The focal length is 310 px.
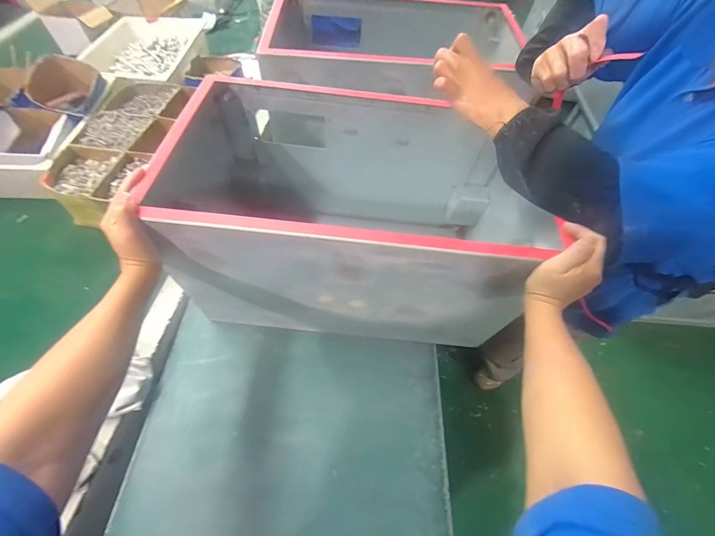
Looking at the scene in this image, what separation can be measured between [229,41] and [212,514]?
5.059 ft

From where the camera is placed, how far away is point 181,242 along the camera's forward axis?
1.279ft

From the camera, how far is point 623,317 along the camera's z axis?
64.7 cm

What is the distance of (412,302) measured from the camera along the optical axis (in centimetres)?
46.2

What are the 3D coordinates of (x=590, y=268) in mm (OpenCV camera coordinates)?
(249, 1, 330)

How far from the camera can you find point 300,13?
29.83 inches

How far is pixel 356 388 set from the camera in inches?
22.03

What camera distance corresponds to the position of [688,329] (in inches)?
53.04

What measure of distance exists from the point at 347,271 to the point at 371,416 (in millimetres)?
290

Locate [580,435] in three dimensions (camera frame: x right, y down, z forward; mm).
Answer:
(170, 128, 235)

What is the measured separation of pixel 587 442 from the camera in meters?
0.229

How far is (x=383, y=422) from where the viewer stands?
534 mm

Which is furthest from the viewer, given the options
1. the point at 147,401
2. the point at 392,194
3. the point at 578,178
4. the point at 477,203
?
the point at 392,194

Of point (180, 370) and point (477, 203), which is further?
point (477, 203)

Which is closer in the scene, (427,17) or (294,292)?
(294,292)

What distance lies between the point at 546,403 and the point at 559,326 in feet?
0.295

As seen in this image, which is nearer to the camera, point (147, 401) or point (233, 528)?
point (233, 528)

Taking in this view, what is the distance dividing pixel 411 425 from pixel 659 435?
146.9cm

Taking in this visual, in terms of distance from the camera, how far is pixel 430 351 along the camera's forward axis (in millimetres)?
608

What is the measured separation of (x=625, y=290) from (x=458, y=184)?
0.394 meters

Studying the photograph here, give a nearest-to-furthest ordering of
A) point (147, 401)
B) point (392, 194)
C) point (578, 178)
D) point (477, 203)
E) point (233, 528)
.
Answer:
1. point (578, 178)
2. point (233, 528)
3. point (147, 401)
4. point (477, 203)
5. point (392, 194)

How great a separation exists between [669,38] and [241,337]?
848 mm

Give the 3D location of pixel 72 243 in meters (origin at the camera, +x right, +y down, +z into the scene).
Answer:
(-0.642, -0.055, 0.694)
